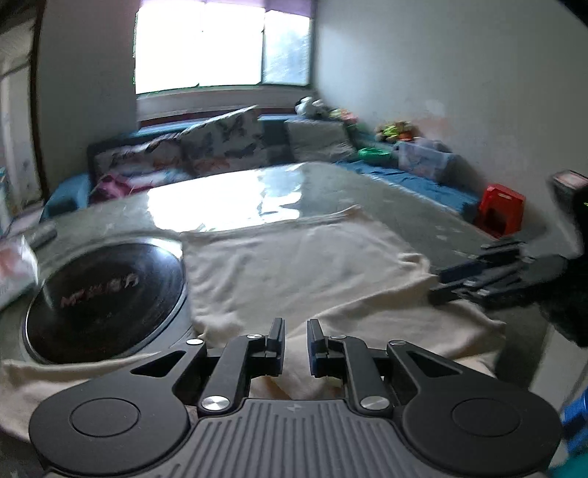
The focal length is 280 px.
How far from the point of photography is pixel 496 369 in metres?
0.187

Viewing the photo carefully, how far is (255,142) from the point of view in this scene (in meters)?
1.889

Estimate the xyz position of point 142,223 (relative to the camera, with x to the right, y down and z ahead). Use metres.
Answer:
(-0.262, -0.061, 0.410)

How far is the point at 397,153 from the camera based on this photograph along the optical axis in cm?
205.2

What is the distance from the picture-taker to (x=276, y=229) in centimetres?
38.5

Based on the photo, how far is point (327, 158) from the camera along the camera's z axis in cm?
211.4

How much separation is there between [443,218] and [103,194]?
151.3cm

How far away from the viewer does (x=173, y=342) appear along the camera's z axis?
217 mm

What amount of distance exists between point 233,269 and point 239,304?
0.056 meters

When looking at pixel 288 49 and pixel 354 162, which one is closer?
pixel 354 162

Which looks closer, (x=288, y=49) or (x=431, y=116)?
(x=431, y=116)

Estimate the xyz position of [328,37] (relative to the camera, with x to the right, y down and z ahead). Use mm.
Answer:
(372, -2546, 2356)

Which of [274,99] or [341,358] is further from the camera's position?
[274,99]

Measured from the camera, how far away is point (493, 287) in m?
0.187

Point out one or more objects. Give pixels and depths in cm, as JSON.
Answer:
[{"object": "red stool", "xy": [502, 210], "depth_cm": 139.9}, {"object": "round black cooktop", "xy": [107, 294], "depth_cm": 26.1}]

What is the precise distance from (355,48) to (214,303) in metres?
3.028

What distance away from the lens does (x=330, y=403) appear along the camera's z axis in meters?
0.062

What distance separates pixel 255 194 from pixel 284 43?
3.037m
